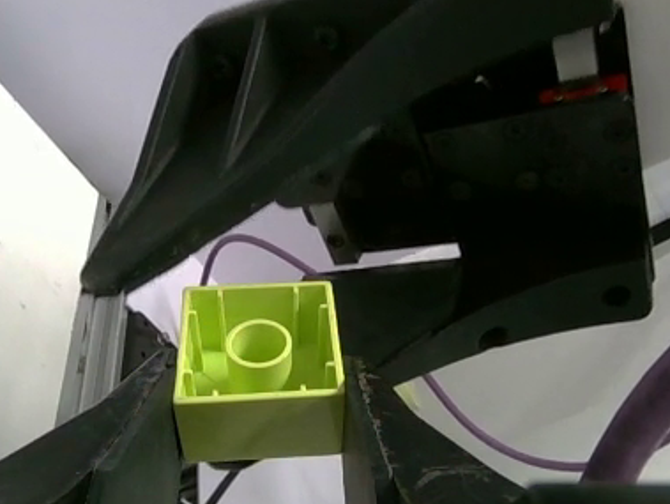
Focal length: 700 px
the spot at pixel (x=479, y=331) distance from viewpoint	7.4 inches
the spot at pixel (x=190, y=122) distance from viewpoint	6.6 inches
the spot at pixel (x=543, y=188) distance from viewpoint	7.2 inches
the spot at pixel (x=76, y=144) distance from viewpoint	28.1 inches
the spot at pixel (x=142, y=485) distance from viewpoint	3.9 inches
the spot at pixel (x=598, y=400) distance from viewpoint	48.7 inches
